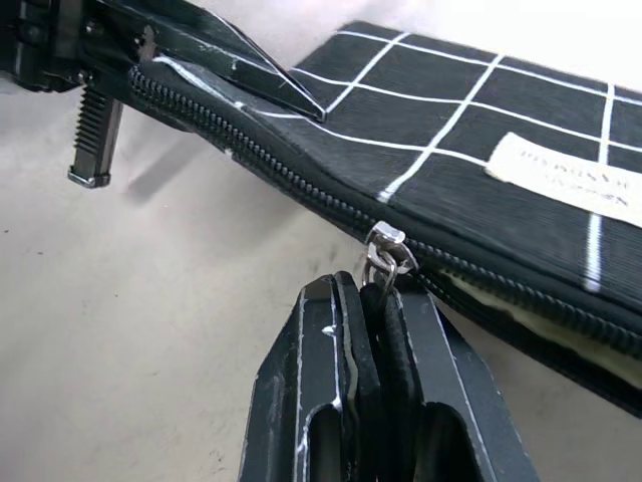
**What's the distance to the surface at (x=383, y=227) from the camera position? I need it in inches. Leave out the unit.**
3.3

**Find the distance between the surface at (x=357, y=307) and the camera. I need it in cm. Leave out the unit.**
7.7

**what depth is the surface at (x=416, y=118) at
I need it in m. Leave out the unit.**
0.123

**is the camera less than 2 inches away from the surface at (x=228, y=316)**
no

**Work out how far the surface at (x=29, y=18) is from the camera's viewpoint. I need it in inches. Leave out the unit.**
4.6

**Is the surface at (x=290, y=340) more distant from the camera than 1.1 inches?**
yes

